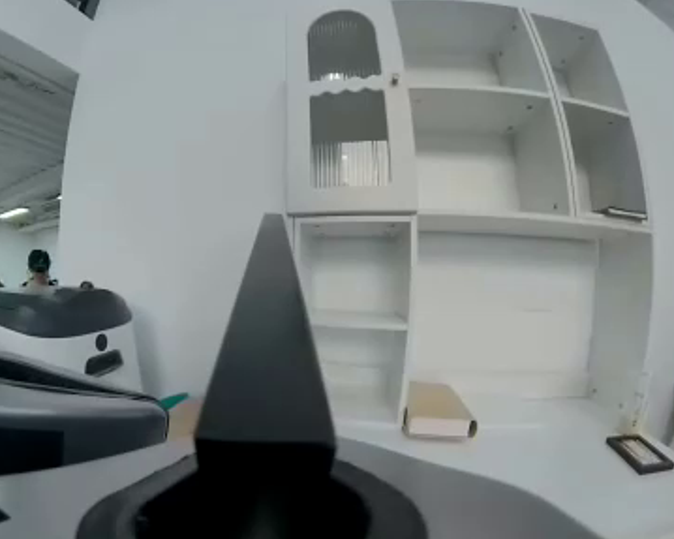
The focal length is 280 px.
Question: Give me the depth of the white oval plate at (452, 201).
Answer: not in view

